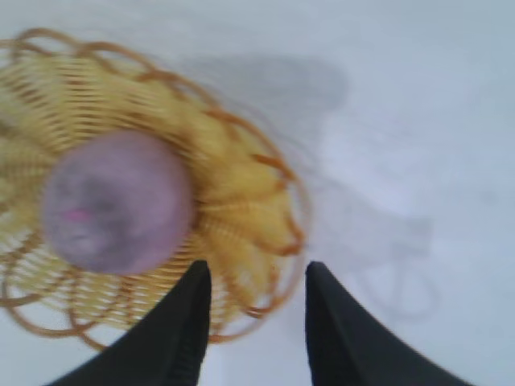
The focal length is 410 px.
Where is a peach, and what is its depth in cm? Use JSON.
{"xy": [117, 201], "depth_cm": 16.2}
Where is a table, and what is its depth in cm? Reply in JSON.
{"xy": [419, 96], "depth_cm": 20.9}
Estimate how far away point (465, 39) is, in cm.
20.5
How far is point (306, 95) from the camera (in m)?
0.210
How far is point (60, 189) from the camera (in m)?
0.166
